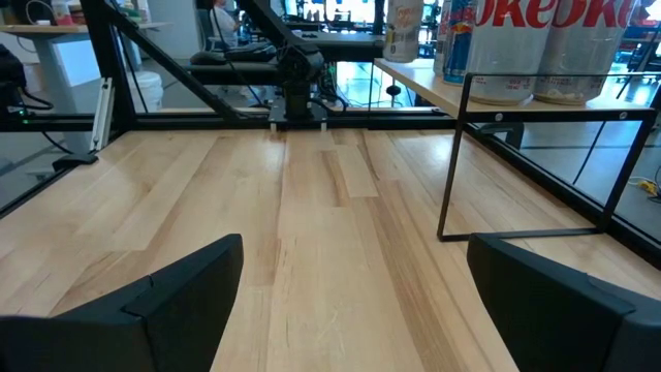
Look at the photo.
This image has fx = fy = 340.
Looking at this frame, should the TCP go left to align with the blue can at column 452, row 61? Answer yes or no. no
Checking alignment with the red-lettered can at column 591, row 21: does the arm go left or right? right
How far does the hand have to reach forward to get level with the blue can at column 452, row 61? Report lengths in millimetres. 361
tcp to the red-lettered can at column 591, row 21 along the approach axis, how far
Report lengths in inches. 9.7
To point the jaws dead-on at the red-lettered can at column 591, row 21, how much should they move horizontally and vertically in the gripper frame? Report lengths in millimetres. 233 right / 92 up
